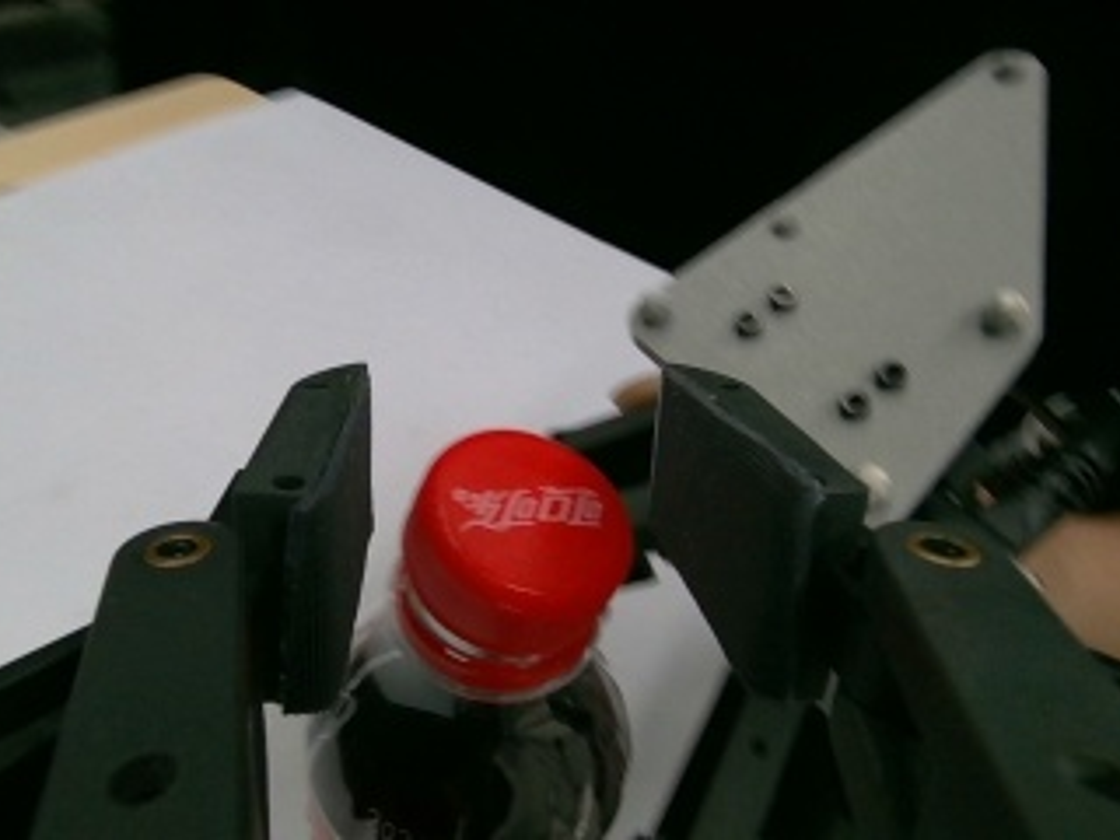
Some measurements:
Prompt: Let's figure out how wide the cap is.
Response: A gripper closing on the cap needs an opening of about 30 millimeters.

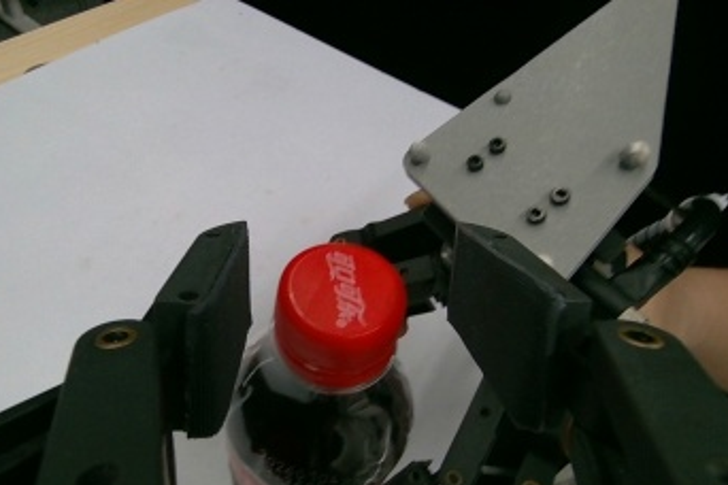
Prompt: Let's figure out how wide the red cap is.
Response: A gripper closing on the red cap needs an opening of about 31 millimeters.

